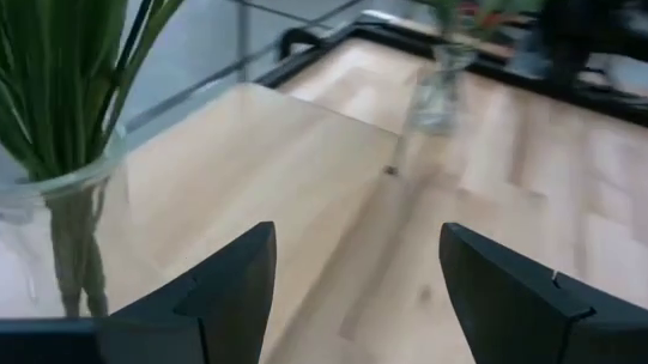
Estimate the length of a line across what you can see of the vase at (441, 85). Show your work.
Real size ≈ 12.1 cm
Opposite edges: (430, 133), (452, 43)
Size in pixels = √((452 − 430)² + (133 − 43)²) = 93 px
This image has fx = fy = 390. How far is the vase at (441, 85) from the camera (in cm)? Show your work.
Depth = focal length × real size ÷ size in pixels = 390 × 12.1 ÷ 93 = 50.7 cm
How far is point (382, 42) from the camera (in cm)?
73.5
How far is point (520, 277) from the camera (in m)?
0.072
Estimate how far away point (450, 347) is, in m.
0.292
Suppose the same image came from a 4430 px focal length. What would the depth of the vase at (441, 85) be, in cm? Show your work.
Depth = focal length × real size ÷ size in pixels = 4430 × 12.1 ÷ 93 = 576.4 cm
